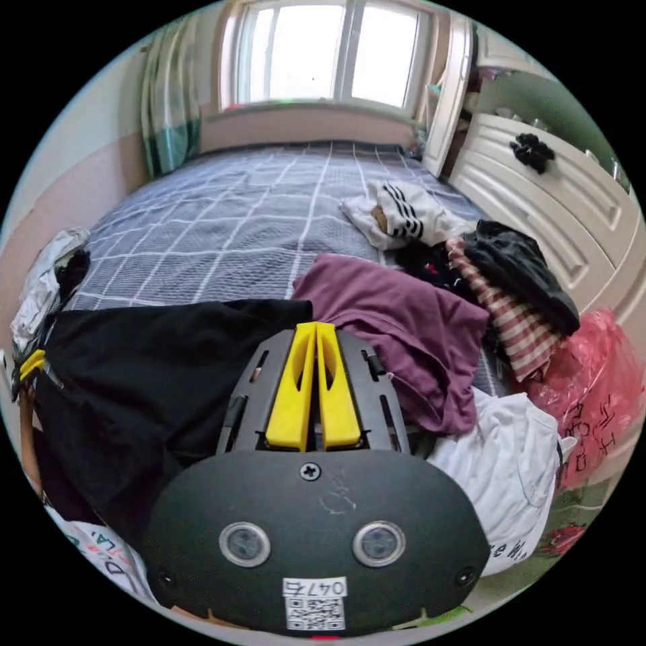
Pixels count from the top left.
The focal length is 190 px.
From the viewpoint of this photo, the point at column 182, row 270 is 36.8 cm away.
From the viewpoint of this photo, the point at column 272, row 259 is 38.7 cm away.
From the viewpoint of this photo, the point at column 192, row 378 is 23.9 cm away.
